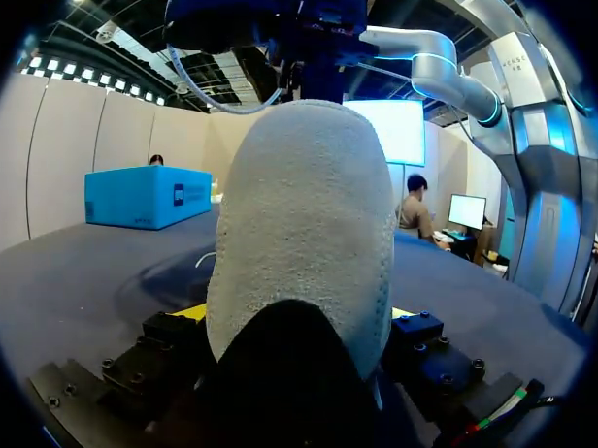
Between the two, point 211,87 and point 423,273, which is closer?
point 423,273

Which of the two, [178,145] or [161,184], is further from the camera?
[178,145]

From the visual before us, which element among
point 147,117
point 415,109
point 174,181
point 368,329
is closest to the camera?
point 368,329

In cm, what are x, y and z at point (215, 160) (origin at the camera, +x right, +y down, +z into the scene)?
(-111.5, -86.2, 251.9)

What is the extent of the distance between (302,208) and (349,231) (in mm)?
21

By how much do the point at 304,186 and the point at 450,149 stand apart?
304.3cm

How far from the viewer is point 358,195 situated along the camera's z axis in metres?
0.083

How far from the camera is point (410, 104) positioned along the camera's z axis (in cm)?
147.8

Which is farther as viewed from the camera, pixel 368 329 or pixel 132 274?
pixel 132 274

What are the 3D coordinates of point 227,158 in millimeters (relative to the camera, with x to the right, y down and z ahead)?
(-936, -867, 2497)

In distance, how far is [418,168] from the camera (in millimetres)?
2028

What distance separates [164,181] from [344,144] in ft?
1.424

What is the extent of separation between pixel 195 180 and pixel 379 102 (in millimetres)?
1860

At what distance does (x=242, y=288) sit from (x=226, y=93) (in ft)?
20.054

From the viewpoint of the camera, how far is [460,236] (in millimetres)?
1819

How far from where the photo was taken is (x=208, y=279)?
0.655 feet

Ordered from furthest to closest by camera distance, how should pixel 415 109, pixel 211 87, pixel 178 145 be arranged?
pixel 211 87, pixel 178 145, pixel 415 109

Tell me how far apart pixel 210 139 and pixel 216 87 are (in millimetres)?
3298

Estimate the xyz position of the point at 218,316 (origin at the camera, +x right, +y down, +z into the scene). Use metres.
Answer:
(-0.033, 0.039, 0.075)

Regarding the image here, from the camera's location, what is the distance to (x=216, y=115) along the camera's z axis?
2404mm

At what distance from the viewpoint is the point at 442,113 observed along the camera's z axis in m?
3.115

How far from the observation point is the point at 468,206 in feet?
6.019

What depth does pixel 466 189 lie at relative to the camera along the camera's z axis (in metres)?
2.255
